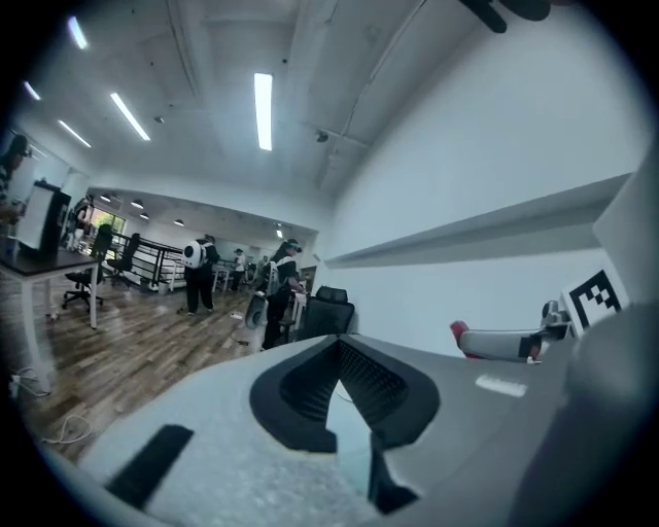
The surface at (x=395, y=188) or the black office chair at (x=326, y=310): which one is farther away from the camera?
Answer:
black office chair at (x=326, y=310)
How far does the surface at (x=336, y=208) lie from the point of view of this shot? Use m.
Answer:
3.16
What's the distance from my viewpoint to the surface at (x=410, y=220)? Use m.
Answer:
0.95
